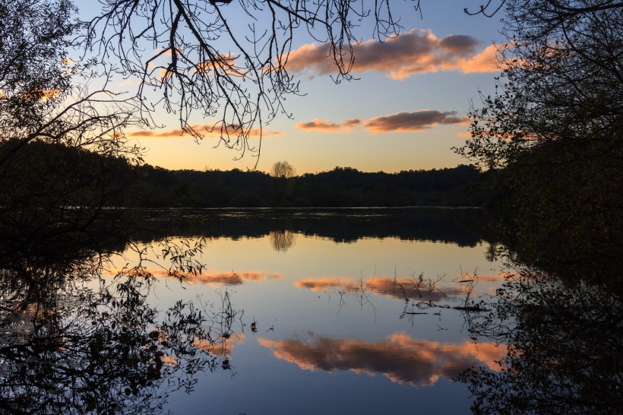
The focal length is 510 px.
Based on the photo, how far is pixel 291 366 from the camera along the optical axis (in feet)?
30.0

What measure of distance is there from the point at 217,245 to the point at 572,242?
23326 millimetres

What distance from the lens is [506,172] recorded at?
12070 millimetres

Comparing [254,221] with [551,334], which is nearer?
[551,334]

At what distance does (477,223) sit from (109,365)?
124ft

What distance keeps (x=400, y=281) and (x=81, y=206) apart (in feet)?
36.0

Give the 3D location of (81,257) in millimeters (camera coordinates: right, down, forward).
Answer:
(-5806, 1257, 12969)

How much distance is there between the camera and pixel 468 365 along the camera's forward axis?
920cm

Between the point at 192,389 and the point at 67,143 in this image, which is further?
the point at 67,143

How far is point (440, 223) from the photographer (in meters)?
52.8

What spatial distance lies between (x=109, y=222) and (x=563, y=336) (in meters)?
10.9

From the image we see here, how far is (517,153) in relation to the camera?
11.9m

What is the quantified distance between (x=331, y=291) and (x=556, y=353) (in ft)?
27.4

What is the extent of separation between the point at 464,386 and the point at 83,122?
972 cm

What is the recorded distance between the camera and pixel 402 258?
24.7m

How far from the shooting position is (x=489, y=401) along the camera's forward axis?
24.7 ft

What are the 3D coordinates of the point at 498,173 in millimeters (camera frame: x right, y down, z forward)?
(4641, -841, 12773)

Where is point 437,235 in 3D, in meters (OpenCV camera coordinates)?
(9.32, 2.06, 38.06)

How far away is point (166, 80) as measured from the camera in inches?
214

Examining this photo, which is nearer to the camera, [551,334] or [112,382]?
[112,382]

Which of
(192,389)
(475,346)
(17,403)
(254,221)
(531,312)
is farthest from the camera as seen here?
(254,221)

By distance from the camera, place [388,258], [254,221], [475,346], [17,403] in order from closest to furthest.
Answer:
[17,403] < [475,346] < [388,258] < [254,221]

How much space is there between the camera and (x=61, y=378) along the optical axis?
7531 mm
